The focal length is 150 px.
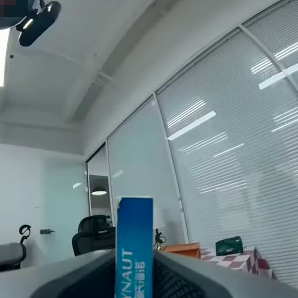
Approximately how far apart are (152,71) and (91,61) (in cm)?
106.7

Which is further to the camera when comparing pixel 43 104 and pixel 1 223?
pixel 43 104

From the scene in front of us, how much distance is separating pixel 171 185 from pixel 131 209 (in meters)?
1.29

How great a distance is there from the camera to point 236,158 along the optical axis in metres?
0.97

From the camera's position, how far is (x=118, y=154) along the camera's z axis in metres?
2.01

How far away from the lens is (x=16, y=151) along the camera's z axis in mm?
2096

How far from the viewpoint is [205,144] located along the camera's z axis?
3.826ft

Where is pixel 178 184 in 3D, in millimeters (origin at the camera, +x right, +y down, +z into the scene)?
(258, 300, 1264)

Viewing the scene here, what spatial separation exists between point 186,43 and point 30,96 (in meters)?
2.81

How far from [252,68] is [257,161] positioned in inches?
27.04

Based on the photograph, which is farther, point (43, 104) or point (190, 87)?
point (43, 104)

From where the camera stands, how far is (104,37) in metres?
1.95

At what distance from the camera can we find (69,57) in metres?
1.84

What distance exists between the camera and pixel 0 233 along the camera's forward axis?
1390 millimetres

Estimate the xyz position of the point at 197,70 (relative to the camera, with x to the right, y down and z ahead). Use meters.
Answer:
(0.451, -0.732, 1.340)

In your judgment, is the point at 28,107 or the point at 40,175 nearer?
the point at 40,175

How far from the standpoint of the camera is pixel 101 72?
2184mm
